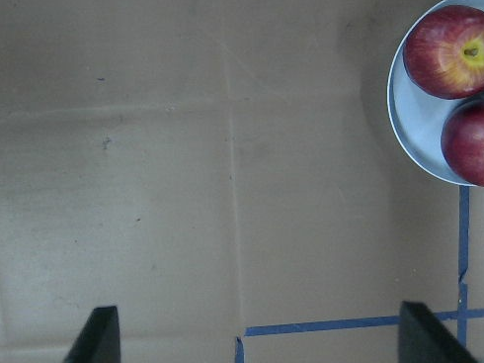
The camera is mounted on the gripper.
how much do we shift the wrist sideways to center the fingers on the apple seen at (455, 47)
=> 177mm right.
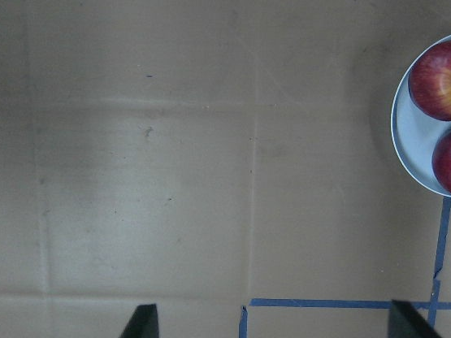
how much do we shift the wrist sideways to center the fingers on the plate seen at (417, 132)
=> 185mm right.
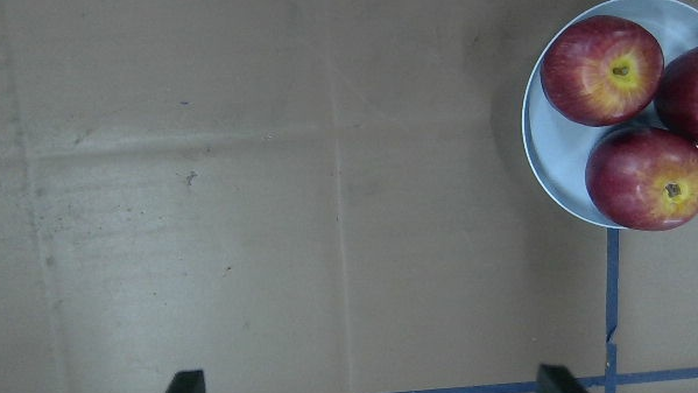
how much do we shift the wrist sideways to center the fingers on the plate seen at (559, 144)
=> 178mm right.
